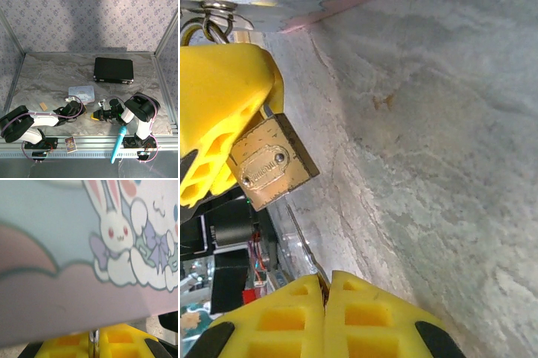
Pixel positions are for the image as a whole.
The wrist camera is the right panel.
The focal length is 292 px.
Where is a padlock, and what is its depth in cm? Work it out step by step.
Location: (272, 168)
Edges: (237, 179), (300, 140)
Apparent span = √((300 - 237)² + (179 - 140)²) = 74 px
True span ≈ 2.8 cm
Distance = focal length × true span / apparent span = 292 × 2.8 / 74 = 11.0 cm
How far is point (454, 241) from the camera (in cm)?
6.7
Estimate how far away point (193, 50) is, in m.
0.088
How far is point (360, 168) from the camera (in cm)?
10.9
